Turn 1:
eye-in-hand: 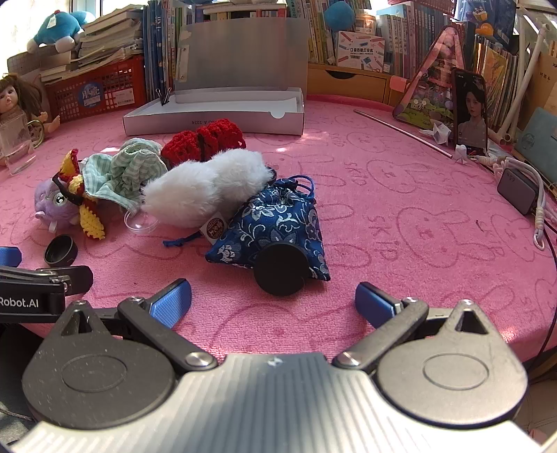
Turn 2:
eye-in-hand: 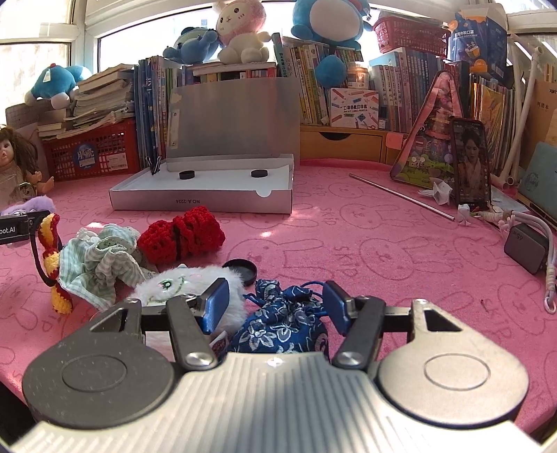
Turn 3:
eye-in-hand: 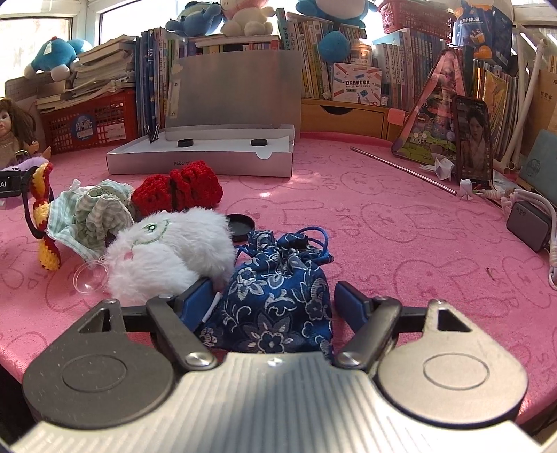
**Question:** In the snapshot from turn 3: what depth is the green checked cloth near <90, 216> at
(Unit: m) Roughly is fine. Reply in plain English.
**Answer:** Measured from the camera, the green checked cloth near <90, 216> is 0.17 m away.

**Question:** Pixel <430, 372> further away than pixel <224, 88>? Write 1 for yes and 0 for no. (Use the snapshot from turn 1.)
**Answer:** 0

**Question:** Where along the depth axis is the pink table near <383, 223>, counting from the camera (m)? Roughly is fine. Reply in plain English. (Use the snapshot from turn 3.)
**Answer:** The distance from the camera to the pink table near <383, 223> is 0.25 m.

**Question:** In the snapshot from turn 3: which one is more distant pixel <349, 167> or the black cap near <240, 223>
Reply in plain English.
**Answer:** Of the two, pixel <349, 167> and the black cap near <240, 223>, the farther is pixel <349, 167>.

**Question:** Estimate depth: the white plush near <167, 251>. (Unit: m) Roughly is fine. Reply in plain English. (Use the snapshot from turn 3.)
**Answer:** By my estimate, the white plush near <167, 251> is 0.14 m from the camera.

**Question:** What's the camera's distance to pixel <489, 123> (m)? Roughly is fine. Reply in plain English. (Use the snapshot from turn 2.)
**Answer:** The picture puts pixel <489, 123> at a depth of 0.47 m.

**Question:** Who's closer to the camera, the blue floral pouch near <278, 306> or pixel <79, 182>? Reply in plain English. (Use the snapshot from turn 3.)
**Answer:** In the comparison between the blue floral pouch near <278, 306> and pixel <79, 182>, the closer to the camera is the blue floral pouch near <278, 306>.

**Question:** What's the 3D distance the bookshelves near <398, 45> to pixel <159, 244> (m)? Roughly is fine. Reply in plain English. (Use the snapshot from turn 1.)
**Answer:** The straight-line distance between the bookshelves near <398, 45> and pixel <159, 244> is 0.68 m.

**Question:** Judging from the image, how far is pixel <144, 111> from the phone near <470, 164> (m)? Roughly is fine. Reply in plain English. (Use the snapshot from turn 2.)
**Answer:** The estimated distance from the phone near <470, 164> to pixel <144, 111> is 0.73 m.

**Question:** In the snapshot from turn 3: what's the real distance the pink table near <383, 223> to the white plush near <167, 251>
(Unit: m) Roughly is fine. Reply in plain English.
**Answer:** In the real scene, the pink table near <383, 223> and the white plush near <167, 251> are separated by 0.21 m, point to point.

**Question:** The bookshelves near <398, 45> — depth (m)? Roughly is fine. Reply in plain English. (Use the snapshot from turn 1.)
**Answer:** The bookshelves near <398, 45> have a depth from the camera of 0.49 m.

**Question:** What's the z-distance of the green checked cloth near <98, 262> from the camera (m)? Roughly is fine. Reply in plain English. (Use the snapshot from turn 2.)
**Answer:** By my estimate, the green checked cloth near <98, 262> is 0.18 m from the camera.

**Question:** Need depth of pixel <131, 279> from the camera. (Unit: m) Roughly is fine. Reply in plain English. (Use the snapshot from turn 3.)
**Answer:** Pixel <131, 279> is at a depth of 0.13 m.

